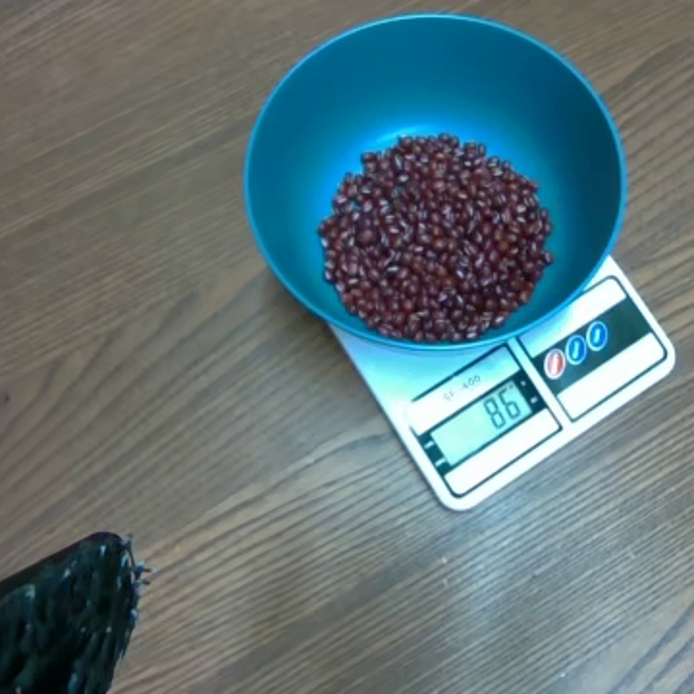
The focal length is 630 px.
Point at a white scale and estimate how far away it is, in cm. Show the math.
Position in the image: (486, 405)
Edge pixels: (394, 425), (627, 279)
Size in the image = sqrt((627 - 394)^2 + (425 - 279)^2) = 275 px
Physical size ≈ 15.2 cm
Depth = focal length * physical size / size in the image = 630 * 15.2 / 275 = 34.8 cm
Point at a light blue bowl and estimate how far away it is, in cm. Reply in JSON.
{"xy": [423, 74], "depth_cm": 32.4}
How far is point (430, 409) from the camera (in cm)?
33.0
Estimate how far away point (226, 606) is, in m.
0.318
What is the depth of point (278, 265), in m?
0.264
